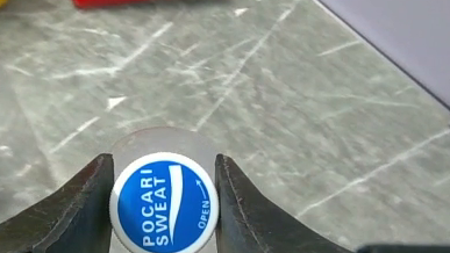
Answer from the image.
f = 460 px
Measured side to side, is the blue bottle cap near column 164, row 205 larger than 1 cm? yes
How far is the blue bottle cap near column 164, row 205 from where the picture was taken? ~120 mm
